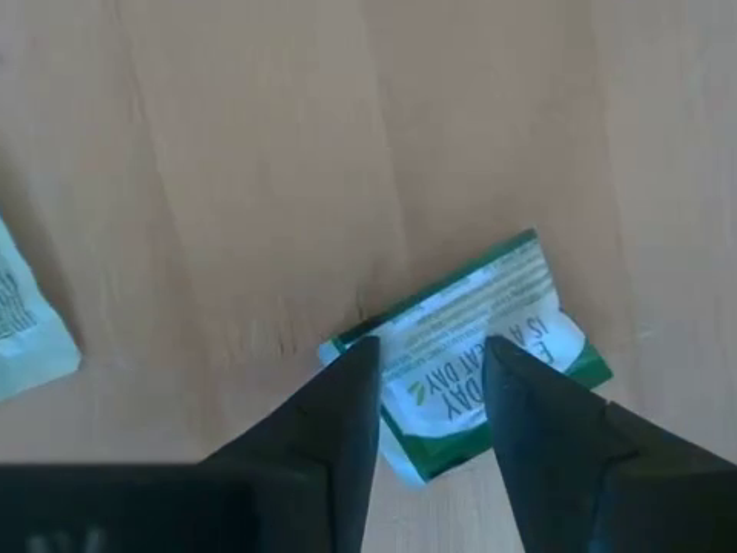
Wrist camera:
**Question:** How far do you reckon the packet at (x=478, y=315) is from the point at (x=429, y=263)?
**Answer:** Roughly 15 mm

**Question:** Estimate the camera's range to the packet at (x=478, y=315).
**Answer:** Roughly 104 mm

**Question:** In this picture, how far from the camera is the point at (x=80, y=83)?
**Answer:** Roughly 99 mm

